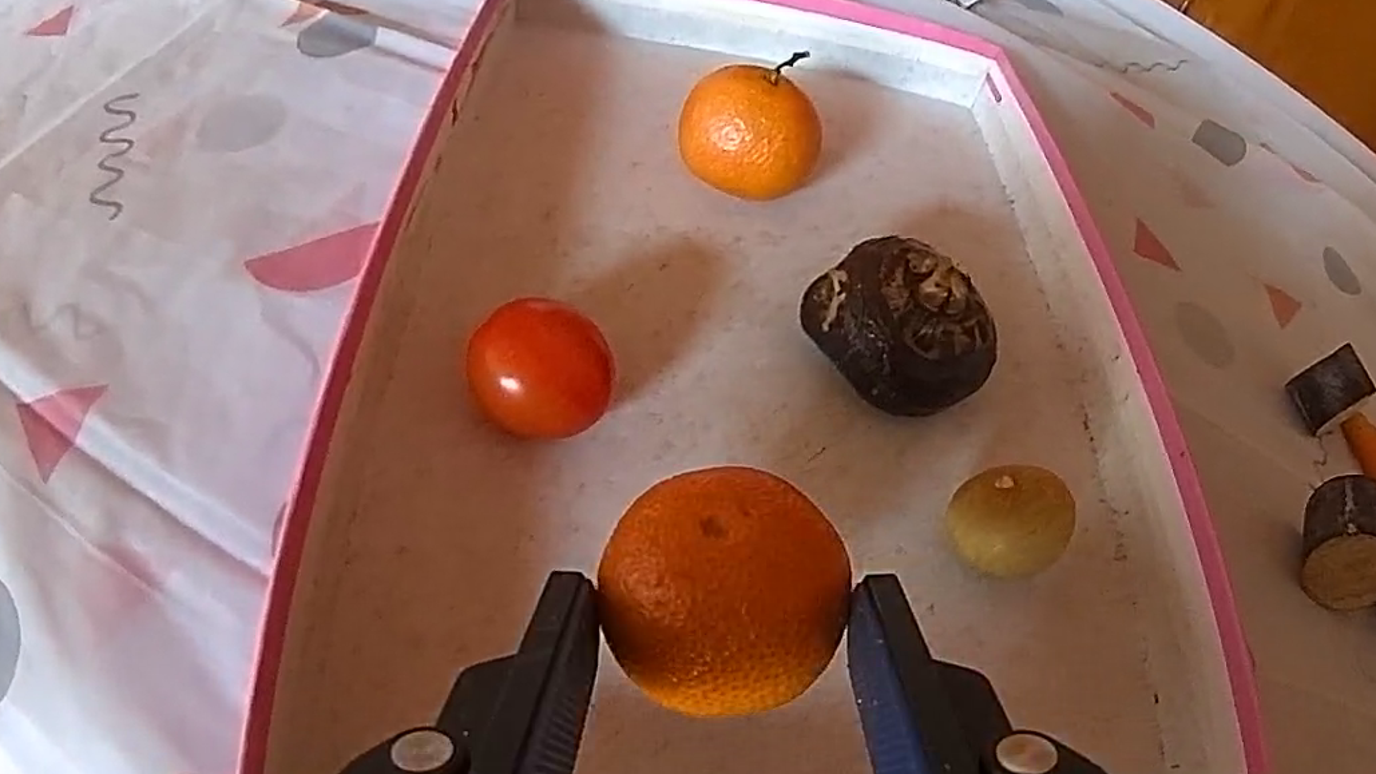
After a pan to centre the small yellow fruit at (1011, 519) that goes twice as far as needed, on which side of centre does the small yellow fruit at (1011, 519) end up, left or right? left
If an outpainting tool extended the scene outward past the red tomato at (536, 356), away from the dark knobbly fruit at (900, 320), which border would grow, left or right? left
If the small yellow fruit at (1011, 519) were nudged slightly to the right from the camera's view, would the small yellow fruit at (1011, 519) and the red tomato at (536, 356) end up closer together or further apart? further apart
